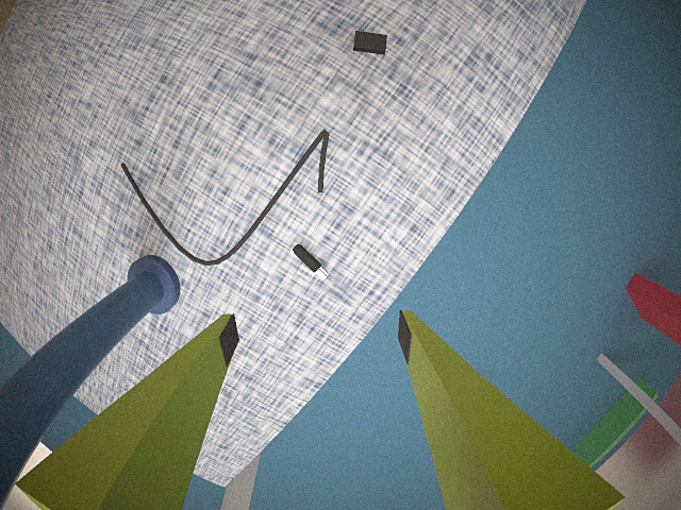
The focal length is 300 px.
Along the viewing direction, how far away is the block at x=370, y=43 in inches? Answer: 11.8
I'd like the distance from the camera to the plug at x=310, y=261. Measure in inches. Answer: 14.9
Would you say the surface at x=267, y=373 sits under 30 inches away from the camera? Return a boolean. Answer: True
